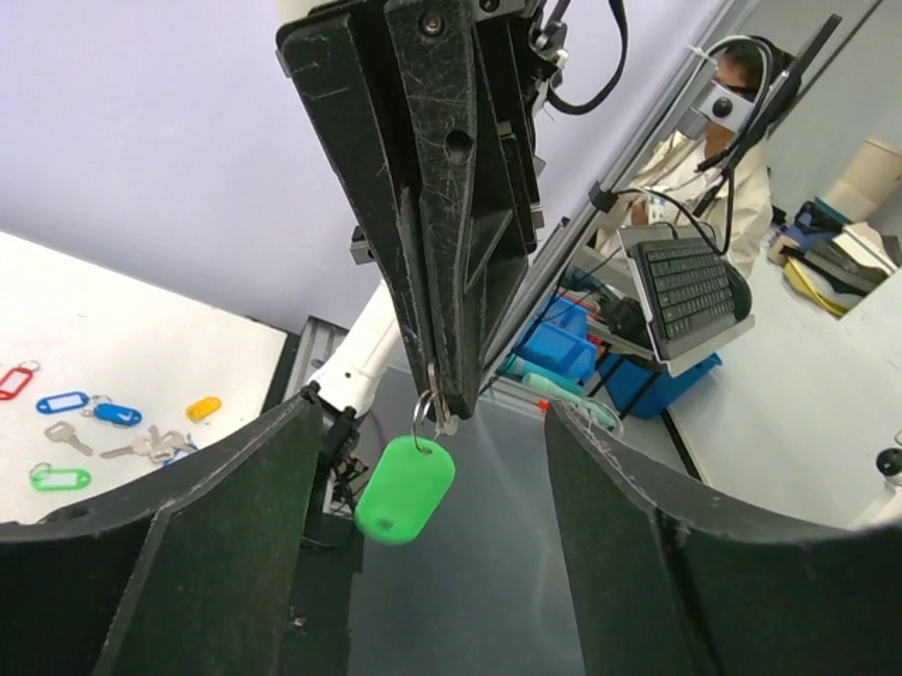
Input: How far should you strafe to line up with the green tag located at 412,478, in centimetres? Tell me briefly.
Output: Something like 0.6 centimeters to the left.
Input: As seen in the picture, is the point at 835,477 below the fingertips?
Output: Yes.
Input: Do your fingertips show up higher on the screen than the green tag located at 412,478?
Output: Yes.
